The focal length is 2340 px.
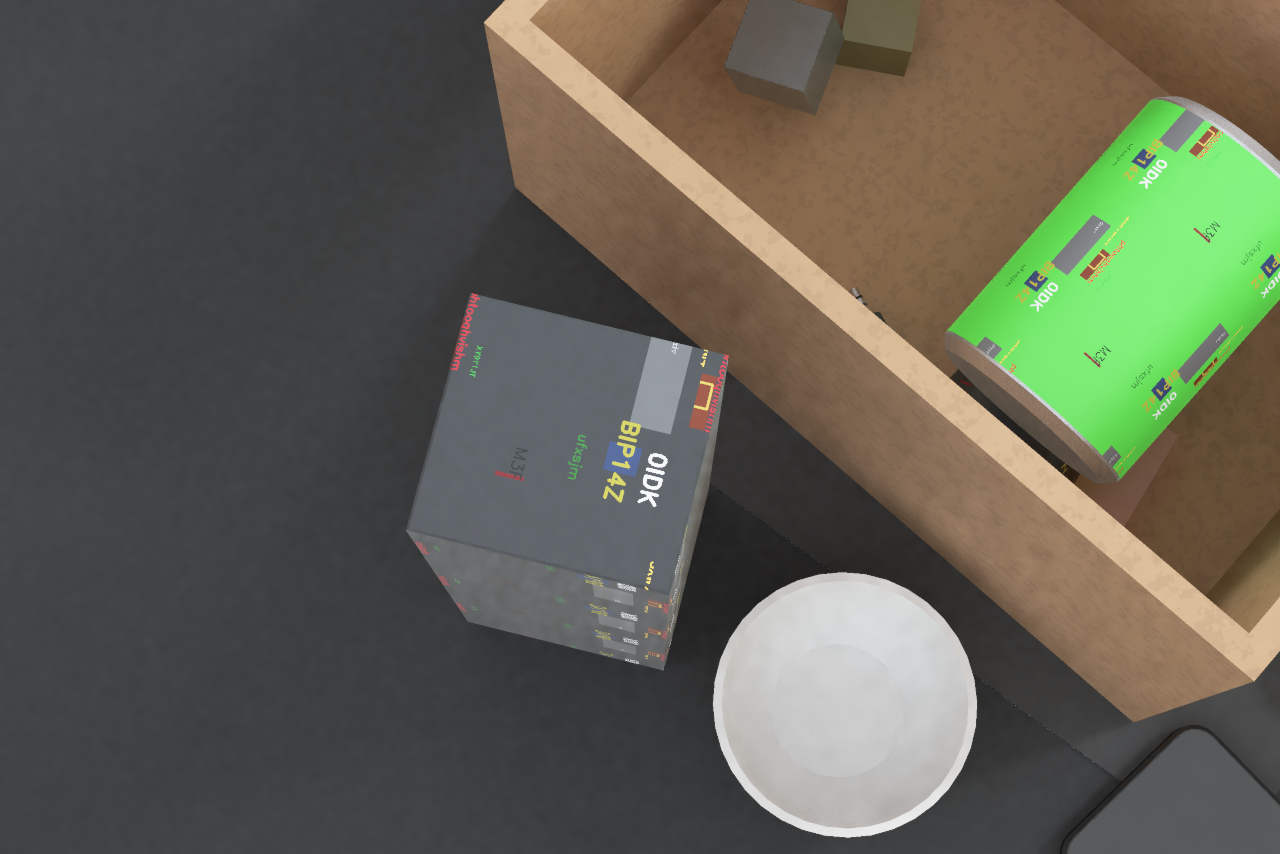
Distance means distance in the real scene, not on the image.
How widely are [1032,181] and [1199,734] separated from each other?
0.212 m

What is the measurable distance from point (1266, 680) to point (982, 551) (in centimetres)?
12.8

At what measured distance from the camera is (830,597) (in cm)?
82.7

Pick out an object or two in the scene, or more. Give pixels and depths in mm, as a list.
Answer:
- can [1130, 289]: 729 mm
- block [785, 53]: 829 mm

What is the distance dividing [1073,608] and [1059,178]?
189 mm

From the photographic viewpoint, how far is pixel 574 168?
78.0cm

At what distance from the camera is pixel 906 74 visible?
88.2cm

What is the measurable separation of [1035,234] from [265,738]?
325 millimetres

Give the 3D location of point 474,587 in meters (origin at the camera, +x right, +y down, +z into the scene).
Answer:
(-0.051, 0.050, 0.727)

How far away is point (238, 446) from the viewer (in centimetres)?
86.0

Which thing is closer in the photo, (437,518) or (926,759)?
(437,518)

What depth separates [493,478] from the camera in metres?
0.631

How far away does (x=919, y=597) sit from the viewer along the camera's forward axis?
0.812 m

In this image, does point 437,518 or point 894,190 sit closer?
point 437,518

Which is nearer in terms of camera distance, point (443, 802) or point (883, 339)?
point (883, 339)

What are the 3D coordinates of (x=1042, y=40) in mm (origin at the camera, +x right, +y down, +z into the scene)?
(152, -146, 885)

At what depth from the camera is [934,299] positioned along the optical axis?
865 millimetres

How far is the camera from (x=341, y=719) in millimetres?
840
